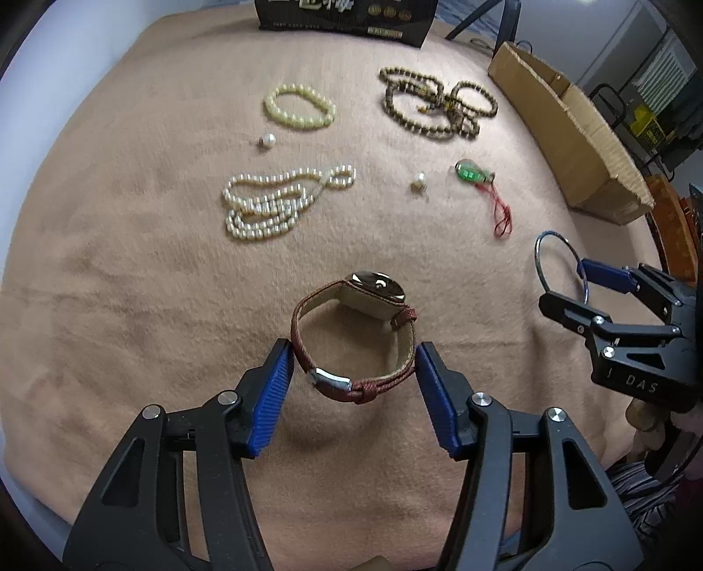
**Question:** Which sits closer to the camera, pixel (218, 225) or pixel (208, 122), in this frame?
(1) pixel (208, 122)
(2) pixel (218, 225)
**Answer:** (2) pixel (218, 225)

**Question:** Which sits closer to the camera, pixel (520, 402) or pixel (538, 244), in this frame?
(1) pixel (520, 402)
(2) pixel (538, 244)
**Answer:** (1) pixel (520, 402)

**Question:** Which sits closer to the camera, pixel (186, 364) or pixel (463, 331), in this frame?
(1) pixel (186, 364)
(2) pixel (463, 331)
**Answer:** (1) pixel (186, 364)

